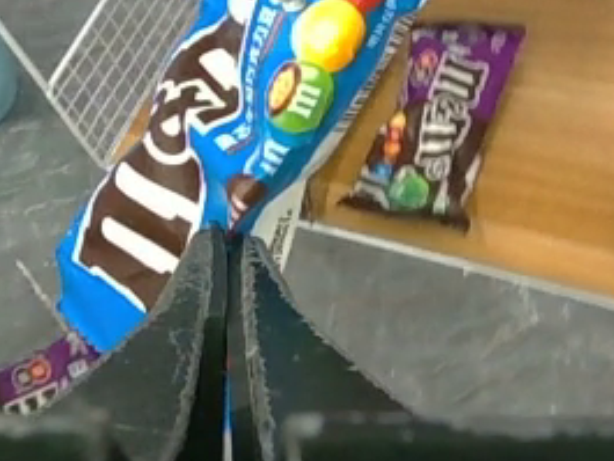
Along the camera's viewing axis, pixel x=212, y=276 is 123 millimetres out.
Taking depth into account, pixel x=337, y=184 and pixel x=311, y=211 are 19 millimetres apart.
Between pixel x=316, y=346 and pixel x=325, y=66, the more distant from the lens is pixel x=325, y=66.
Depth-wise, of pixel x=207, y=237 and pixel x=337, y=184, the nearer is pixel x=207, y=237.
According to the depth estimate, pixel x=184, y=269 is 128 millimetres from the camera.
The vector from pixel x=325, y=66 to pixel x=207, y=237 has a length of 32 millimetres.
